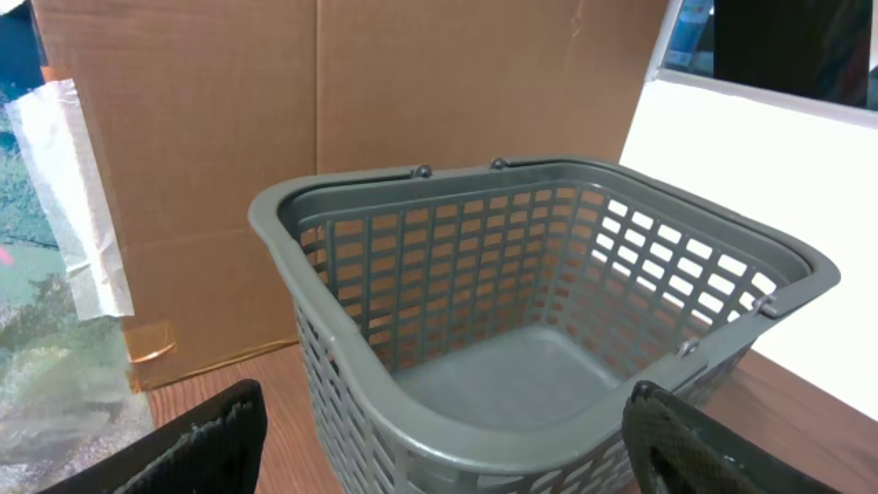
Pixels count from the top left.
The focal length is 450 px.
The lateral move that lines the hand up with the cardboard box at column 244, row 95 is 19 centimetres left.
Along the tool axis, the cardboard box at column 244, row 95 sits beyond the tool tip by 36 centimetres.
In the gripper's frame, the cardboard box at column 244, row 95's up/down displacement from the approach line is 2 centimetres up.
